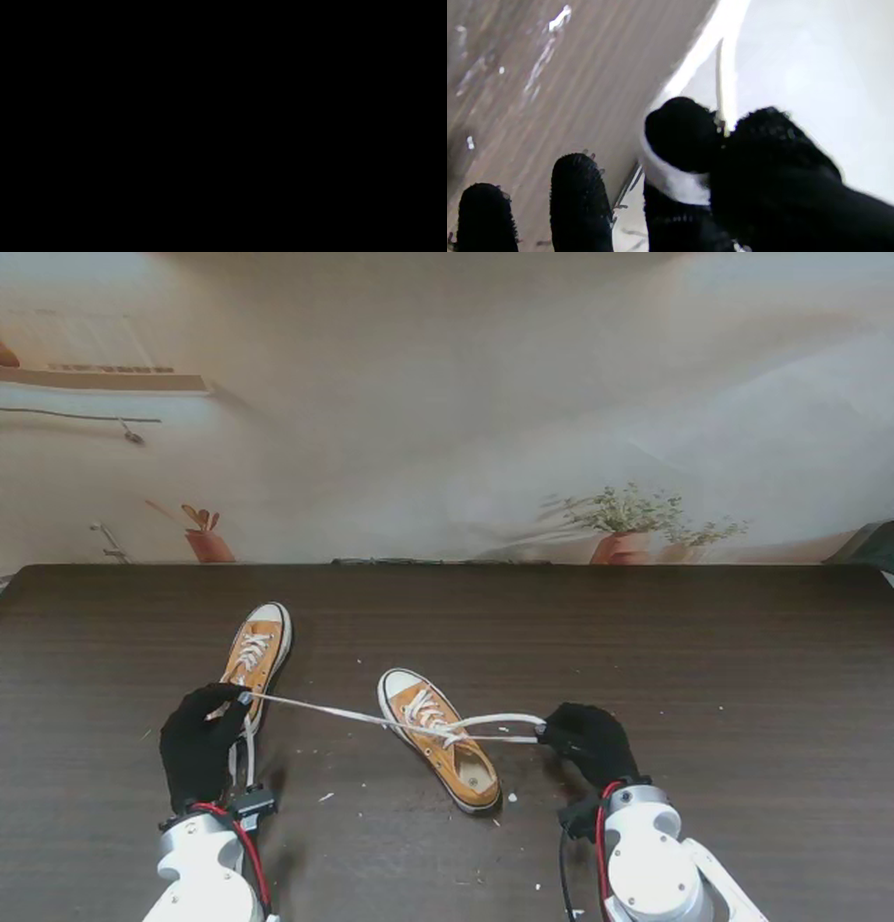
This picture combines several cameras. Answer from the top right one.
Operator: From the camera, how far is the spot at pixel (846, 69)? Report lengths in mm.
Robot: The scene depth at the spot at pixel (846, 69) is 522 millimeters.
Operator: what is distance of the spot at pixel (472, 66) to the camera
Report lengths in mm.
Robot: In camera coordinates, the spot at pixel (472, 66) has a depth of 132 millimeters.
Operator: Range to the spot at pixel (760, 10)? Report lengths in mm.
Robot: From the viewpoint of this photo, the spot at pixel (760, 10) is 565 millimeters away.
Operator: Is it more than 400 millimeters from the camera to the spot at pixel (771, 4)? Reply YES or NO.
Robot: YES
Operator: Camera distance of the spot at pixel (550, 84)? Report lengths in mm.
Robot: The spot at pixel (550, 84) is at a depth of 196 millimeters.
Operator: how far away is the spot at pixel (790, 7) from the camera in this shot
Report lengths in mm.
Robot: The spot at pixel (790, 7) lies at roughly 564 millimeters from the camera.
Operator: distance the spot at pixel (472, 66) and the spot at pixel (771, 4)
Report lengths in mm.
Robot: Taking depth into account, the spot at pixel (472, 66) and the spot at pixel (771, 4) are 489 millimeters apart.
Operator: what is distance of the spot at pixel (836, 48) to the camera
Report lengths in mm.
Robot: The estimated depth of the spot at pixel (836, 48) from the camera is 535 millimeters.
